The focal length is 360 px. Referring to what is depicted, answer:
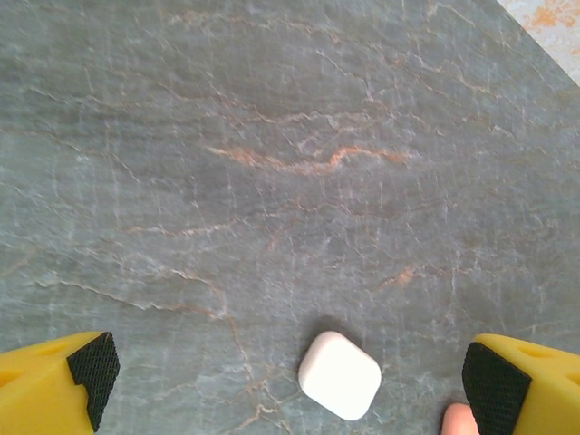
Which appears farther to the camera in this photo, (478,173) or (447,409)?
(478,173)

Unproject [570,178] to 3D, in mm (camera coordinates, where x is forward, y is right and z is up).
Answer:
(445, 359, 51)

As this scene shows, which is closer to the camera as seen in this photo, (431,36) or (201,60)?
(201,60)

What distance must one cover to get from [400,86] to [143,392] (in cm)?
30.1

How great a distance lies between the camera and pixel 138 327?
0.195 metres

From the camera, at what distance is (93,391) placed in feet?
0.282

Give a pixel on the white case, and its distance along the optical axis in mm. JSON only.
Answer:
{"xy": [340, 375], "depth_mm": 231}

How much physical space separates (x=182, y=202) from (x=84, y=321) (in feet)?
0.268

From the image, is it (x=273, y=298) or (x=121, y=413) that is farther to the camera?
(x=273, y=298)

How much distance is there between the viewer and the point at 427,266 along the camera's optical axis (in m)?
0.307

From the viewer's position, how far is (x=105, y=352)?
90 millimetres

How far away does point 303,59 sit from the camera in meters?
0.265

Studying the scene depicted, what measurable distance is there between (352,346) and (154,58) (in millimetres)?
224

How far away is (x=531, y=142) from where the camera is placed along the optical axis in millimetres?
409

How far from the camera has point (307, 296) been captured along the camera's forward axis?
248 mm

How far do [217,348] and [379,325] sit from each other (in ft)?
0.423

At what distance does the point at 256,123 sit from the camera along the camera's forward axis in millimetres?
242

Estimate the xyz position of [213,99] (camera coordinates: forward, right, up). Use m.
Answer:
(0.229, -0.046, 0.077)
